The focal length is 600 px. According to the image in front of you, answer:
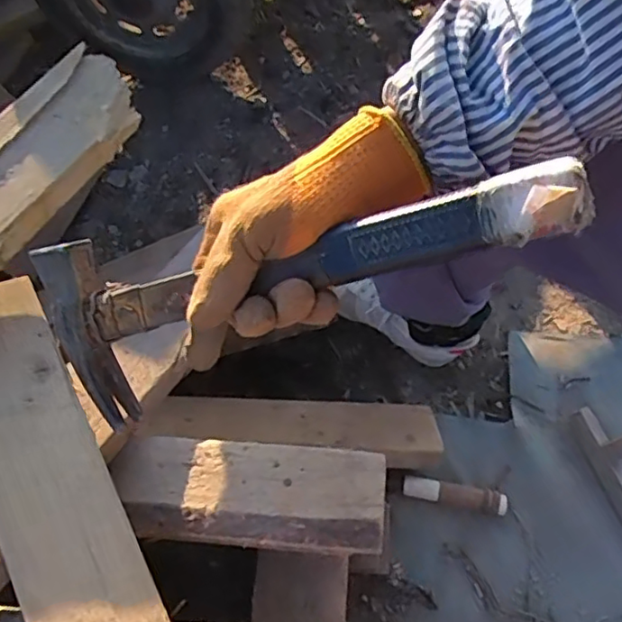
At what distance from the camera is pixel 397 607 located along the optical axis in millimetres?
732

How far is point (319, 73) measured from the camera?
44.20 inches

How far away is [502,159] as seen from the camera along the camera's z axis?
34.8 centimetres

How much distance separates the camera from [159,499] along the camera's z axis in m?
0.541

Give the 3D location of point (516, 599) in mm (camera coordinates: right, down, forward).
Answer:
(251, 353, 737)

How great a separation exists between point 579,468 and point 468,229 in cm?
60.3

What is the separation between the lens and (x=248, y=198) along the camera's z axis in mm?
352

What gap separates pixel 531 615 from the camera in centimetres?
72.8

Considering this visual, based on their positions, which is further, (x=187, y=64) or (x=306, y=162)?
(x=187, y=64)

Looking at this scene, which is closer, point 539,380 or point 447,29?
point 447,29

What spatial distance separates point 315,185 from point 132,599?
0.331m

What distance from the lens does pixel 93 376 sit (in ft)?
1.354

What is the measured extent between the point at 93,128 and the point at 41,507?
32.4 centimetres

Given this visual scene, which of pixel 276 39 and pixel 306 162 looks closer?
pixel 306 162

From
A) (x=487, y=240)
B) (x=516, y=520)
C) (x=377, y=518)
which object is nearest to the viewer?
(x=487, y=240)

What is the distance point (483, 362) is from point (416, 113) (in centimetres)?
59.6

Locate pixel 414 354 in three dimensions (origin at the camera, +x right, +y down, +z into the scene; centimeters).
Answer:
(14.7, 6.2, 86.2)

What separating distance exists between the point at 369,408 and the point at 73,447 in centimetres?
43.1

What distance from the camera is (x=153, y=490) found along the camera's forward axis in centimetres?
54.3

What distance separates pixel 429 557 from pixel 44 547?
1.588 ft

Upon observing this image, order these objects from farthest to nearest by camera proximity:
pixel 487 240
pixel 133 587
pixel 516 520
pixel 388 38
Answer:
pixel 388 38, pixel 516 520, pixel 133 587, pixel 487 240

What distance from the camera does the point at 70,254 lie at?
0.393m

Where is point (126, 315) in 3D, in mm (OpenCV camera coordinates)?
(-119, 3, 391)
